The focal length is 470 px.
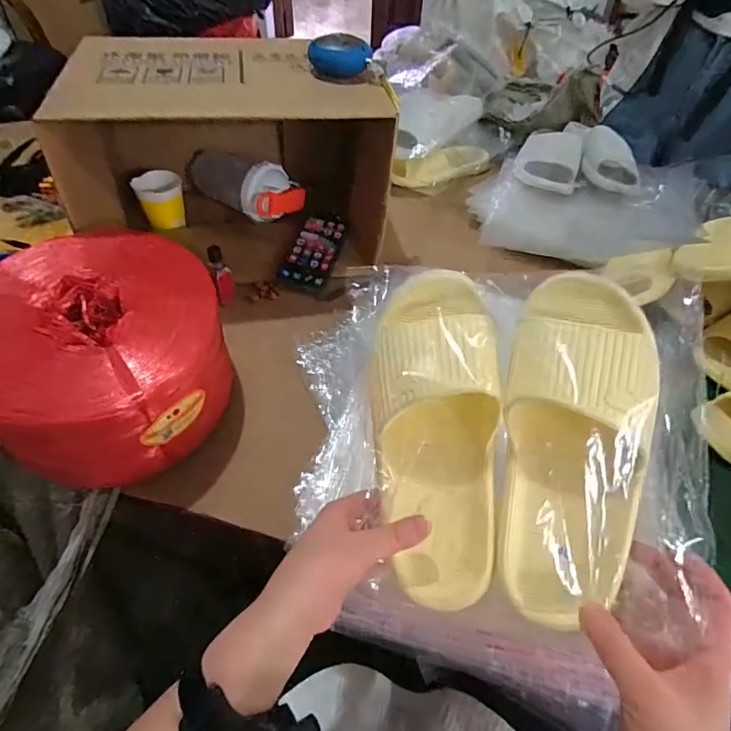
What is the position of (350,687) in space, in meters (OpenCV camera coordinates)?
(-0.015, 0.322, 0.466)

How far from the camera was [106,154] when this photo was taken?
639mm

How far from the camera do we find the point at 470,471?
369 mm

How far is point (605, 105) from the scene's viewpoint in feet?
3.450

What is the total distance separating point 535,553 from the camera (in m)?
0.342

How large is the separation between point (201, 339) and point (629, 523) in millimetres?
391

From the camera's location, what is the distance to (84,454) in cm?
45.9

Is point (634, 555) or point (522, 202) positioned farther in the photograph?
point (522, 202)

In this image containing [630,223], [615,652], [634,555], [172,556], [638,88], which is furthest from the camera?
[638,88]

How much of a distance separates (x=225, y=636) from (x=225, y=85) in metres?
0.602

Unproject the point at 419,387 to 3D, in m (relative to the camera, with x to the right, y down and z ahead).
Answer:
(0.041, 0.016, 0.348)

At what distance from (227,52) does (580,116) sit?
30.61 inches

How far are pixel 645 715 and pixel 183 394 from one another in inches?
16.66

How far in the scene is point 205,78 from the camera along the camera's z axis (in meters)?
0.591

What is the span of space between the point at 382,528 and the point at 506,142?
0.994 meters

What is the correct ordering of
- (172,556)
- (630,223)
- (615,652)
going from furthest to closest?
1. (630,223)
2. (172,556)
3. (615,652)

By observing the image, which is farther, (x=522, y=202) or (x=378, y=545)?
(x=522, y=202)

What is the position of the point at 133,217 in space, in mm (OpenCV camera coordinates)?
(-359, -229, 721)

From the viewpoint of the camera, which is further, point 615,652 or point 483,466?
point 483,466

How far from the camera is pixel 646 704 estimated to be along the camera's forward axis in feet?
0.905

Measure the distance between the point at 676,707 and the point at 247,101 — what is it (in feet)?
2.213

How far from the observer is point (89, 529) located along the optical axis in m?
0.447

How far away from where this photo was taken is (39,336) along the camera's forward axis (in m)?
0.432
